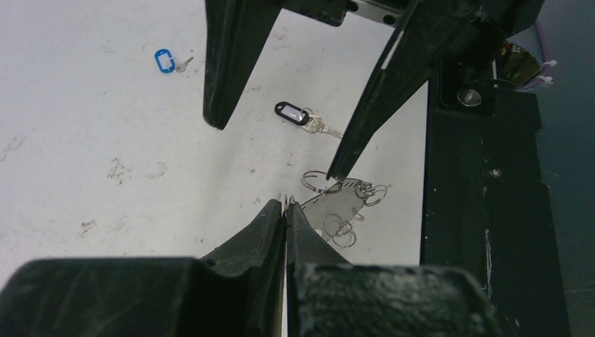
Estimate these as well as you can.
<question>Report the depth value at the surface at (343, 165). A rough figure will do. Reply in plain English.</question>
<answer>The z-distance from the camera to the surface at (343, 165) is 0.13 m.</answer>
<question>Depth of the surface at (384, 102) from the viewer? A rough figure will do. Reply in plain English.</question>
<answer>The z-distance from the camera to the surface at (384, 102) is 0.11 m.</answer>
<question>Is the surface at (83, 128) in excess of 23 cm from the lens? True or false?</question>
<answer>True</answer>
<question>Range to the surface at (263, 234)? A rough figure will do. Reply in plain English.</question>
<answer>Seen from the camera, the surface at (263, 234) lies at a depth of 0.10 m.</answer>
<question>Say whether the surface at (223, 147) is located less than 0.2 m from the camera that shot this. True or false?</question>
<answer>False</answer>
